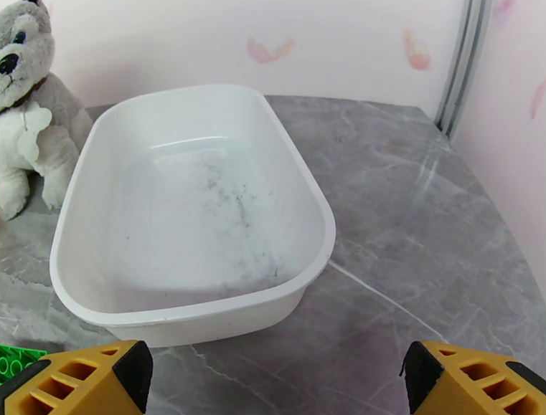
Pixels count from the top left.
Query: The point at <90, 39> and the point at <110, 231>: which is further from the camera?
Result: The point at <90, 39>
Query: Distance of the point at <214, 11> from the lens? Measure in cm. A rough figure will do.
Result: Around 34cm
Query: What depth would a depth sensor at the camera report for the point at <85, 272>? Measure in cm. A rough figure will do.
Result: Around 16cm
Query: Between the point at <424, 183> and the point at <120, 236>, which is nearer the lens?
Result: The point at <120, 236>
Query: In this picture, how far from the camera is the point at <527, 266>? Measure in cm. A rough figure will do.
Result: Around 22cm
